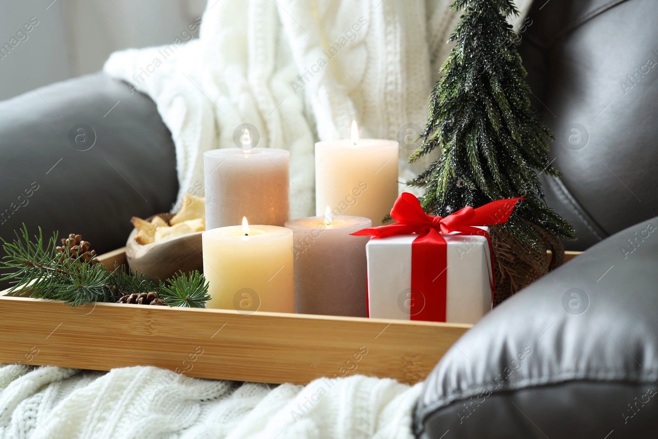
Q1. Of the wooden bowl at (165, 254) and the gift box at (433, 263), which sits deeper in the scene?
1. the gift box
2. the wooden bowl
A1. 2.

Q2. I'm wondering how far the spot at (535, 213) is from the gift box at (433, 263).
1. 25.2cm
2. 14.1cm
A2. 2.

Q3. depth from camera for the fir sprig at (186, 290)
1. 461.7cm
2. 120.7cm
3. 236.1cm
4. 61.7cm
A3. 4.

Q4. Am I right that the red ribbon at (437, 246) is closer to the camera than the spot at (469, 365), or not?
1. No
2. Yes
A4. 1.

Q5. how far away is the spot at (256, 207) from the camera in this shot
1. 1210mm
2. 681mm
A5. 2.

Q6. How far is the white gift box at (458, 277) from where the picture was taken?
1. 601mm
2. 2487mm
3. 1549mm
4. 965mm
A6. 1.

